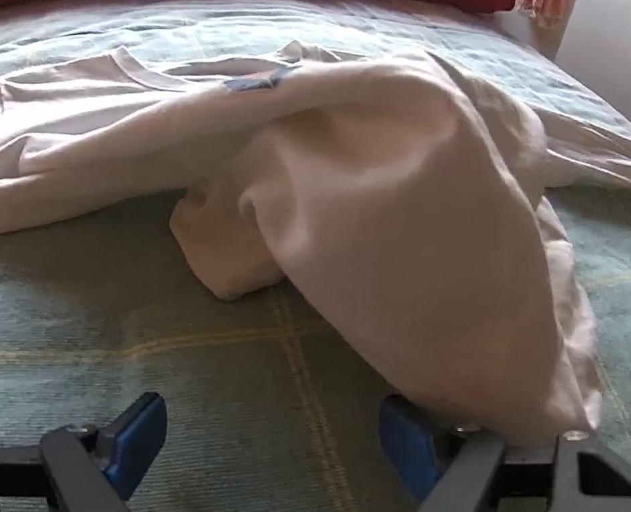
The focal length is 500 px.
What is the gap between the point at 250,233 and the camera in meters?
0.214

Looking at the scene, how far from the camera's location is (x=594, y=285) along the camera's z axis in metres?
0.282

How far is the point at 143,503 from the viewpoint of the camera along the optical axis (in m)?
0.144

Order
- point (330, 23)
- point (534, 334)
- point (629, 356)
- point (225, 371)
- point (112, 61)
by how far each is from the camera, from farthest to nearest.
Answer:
point (330, 23) → point (112, 61) → point (629, 356) → point (225, 371) → point (534, 334)

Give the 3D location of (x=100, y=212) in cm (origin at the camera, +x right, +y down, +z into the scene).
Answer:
(-11.1, -2.4, 24.3)

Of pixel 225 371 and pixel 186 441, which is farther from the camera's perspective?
pixel 225 371

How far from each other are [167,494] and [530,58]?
0.782m

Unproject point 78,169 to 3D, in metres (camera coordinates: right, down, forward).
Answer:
(-0.111, -0.042, 0.216)

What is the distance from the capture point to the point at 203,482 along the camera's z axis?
15.4 cm

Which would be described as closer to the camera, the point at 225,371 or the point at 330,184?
the point at 330,184

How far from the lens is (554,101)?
557mm

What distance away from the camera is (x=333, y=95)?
0.486 feet

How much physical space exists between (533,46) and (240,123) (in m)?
2.349

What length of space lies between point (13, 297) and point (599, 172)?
1.379 ft

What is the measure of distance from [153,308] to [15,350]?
0.062 m

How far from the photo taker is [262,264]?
21.4cm

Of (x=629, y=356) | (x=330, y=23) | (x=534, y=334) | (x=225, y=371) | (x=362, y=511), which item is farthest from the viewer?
(x=330, y=23)

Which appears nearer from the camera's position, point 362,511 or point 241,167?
point 362,511

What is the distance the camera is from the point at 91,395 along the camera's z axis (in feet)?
0.552

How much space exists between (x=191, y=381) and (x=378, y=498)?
82 millimetres

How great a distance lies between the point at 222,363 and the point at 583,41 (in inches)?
82.51

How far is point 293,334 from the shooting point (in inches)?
8.21

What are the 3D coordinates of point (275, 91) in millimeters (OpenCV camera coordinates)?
(-12, -53, 156)
